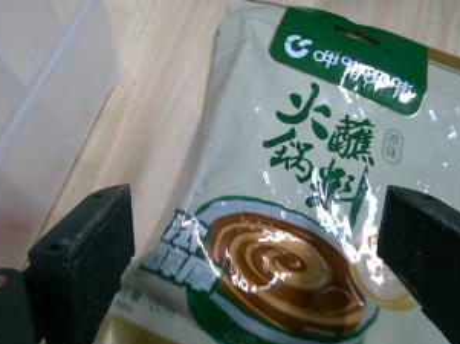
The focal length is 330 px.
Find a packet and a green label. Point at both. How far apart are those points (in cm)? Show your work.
Packet: pixel (262, 286), depth ≈ 10.7 cm
Green label: pixel (350, 54), depth ≈ 15.1 cm
Offset in the image plane ≈ 10.3 cm
Depth offset = 15.1 − 10.7 = 4.4 cm
Total distance = √(offset in the image plane² + depth offset²) = √(10.3² + 4.4²) = 11.2 cm
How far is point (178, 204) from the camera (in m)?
0.121
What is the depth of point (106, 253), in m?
0.076
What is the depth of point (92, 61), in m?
0.120
